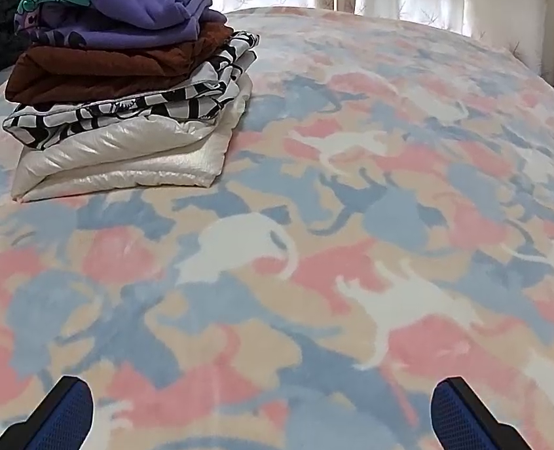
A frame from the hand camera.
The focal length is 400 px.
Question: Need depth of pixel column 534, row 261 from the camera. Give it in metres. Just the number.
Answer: 0.386

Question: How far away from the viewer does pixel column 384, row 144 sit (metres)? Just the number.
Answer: 0.563

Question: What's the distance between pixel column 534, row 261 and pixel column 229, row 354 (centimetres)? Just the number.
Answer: 34.4

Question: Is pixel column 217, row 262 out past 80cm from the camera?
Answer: no

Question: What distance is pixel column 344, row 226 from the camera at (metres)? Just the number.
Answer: 0.417

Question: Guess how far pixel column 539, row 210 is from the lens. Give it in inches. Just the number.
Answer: 18.8

